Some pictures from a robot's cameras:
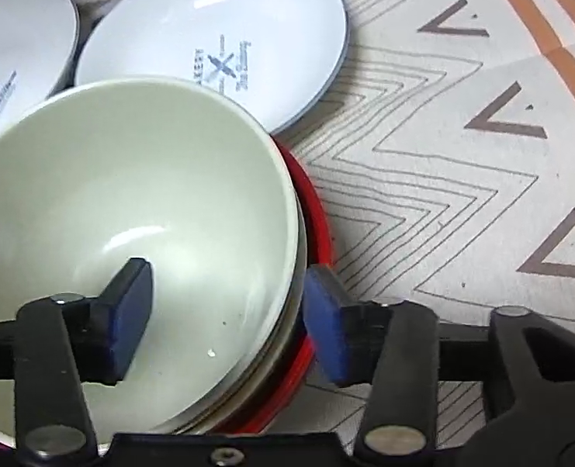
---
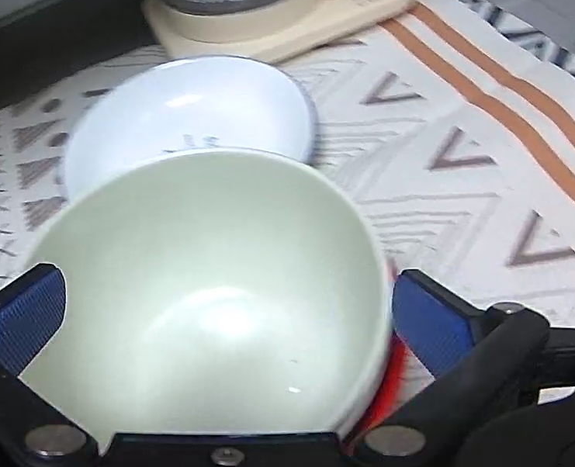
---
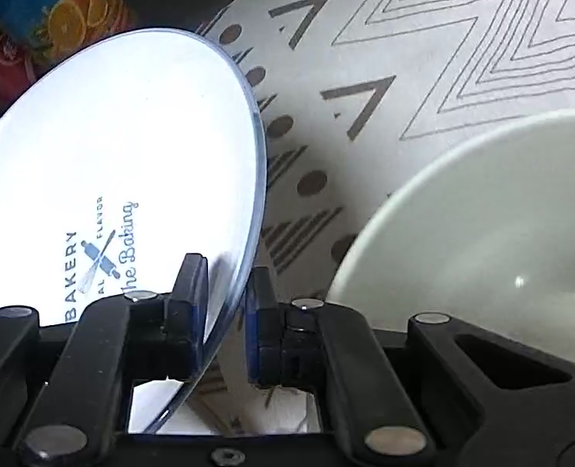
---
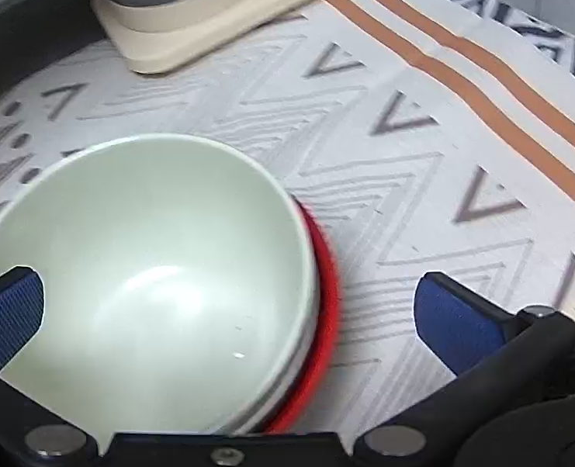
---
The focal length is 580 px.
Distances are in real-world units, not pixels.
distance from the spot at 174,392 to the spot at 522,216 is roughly 21.7 cm
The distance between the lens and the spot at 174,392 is 27.1 cm.
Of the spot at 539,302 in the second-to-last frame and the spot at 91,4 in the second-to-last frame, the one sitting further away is the spot at 91,4 in the second-to-last frame.
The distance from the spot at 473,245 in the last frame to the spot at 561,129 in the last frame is 10.8 cm.
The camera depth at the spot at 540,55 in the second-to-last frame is 28.3 cm.
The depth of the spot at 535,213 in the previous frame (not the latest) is 18.3 cm.
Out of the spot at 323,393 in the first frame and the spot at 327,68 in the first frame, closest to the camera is the spot at 323,393 in the first frame.
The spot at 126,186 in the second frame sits 25.4 cm from the camera.
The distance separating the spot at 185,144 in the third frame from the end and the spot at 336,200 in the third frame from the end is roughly 20.4 cm.
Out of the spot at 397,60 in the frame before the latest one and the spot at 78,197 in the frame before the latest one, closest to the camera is the spot at 78,197 in the frame before the latest one.
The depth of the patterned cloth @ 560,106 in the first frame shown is 29.3 cm.
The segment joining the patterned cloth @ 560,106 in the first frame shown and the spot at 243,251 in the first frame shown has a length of 20.1 cm.
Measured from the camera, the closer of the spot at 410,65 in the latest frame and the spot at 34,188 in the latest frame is the spot at 34,188 in the latest frame.
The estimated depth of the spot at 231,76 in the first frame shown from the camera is 35.0 cm.
